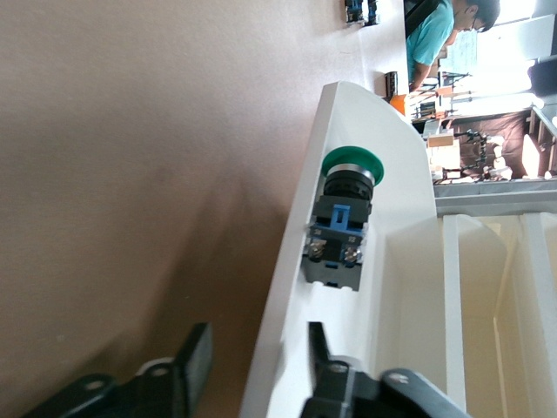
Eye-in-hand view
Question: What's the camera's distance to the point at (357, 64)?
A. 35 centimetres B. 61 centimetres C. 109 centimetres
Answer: B.

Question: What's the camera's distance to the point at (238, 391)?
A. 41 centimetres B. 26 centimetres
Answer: B.

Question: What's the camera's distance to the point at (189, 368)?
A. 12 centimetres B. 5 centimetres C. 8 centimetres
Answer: A.

